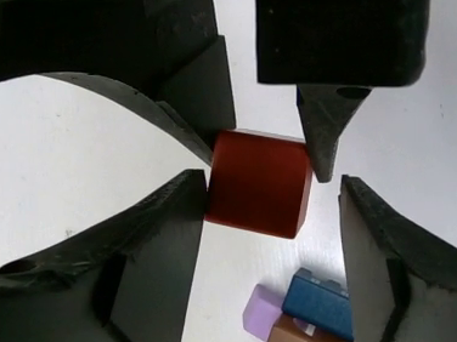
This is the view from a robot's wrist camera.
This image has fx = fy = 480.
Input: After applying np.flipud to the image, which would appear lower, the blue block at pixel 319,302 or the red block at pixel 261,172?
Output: The red block
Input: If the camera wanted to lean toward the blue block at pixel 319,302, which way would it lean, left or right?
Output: Right
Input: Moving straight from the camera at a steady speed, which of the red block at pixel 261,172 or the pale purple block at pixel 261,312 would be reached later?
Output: The pale purple block
